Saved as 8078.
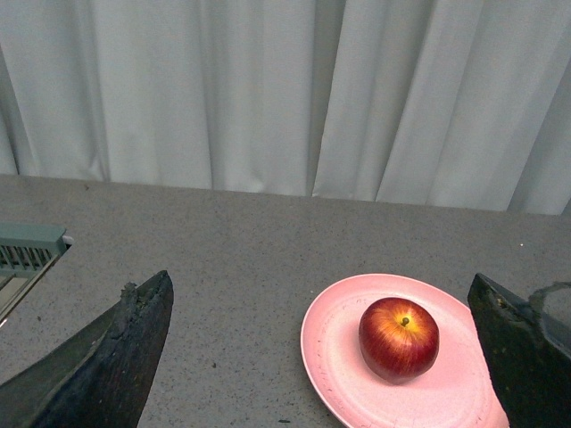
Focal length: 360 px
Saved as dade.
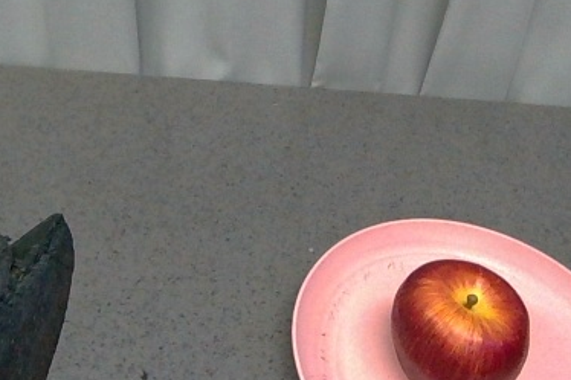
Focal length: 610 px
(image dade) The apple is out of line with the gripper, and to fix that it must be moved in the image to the left.
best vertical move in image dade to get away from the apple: up
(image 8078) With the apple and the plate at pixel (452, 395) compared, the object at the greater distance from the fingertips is the plate.
